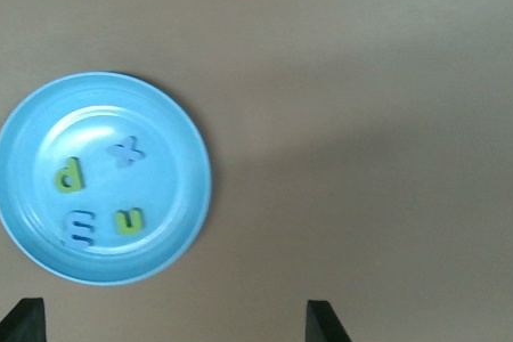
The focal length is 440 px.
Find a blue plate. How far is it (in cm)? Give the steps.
Pixel: (102, 180)
Opposite edges: (100, 72), (100, 284)
Apparent span = 284 - 72 = 212 px
Real span: about 20.0 cm
Distance from the camera = focal length * real span / apparent span = 440 * 20.0 / 212 = 41.5 cm
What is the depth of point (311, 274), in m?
0.45
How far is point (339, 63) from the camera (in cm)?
42.0
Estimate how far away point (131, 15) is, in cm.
40.8
